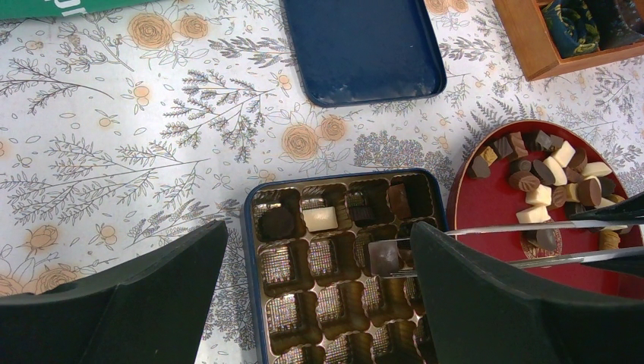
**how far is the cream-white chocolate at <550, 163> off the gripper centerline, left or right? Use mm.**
right by 297 mm

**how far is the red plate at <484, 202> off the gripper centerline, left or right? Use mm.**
right by 196 mm

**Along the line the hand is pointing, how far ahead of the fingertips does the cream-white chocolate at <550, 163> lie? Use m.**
roughly 0.211 m

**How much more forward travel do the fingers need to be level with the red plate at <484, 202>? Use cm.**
roughly 15.6 cm

